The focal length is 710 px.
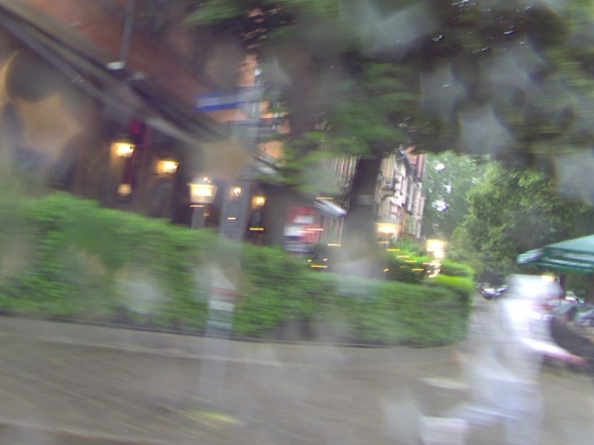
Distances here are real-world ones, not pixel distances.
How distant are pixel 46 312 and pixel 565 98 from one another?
777cm

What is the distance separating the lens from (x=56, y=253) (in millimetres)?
8102

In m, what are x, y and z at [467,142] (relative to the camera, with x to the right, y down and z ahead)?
(2.66, -1.24, 12.05)

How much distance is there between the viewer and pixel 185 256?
885cm

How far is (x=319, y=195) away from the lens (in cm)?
1014

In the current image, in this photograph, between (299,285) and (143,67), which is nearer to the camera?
(299,285)

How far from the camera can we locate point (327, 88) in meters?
9.94

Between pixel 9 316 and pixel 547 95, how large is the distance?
8.06 meters

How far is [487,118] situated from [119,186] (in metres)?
7.32

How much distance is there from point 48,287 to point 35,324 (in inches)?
18.3

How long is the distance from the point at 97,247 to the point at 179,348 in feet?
5.27

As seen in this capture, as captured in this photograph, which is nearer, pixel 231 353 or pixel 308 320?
pixel 231 353

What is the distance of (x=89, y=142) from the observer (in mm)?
13218

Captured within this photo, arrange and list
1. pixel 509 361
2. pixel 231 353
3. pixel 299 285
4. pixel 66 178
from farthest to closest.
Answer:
pixel 66 178 → pixel 299 285 → pixel 231 353 → pixel 509 361

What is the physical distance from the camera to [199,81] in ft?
60.7

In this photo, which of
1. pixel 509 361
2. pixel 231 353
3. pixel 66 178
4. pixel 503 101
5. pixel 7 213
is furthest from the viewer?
pixel 66 178

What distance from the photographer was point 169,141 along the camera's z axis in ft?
31.2

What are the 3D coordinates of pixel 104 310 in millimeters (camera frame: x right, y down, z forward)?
(-2344, 1034, 8321)

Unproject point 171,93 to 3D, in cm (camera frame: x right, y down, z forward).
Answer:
(-301, -299, 1674)

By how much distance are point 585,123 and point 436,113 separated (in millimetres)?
2102

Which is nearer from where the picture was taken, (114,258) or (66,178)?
(114,258)

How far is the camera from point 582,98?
1108 cm

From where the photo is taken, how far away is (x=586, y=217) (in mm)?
37351
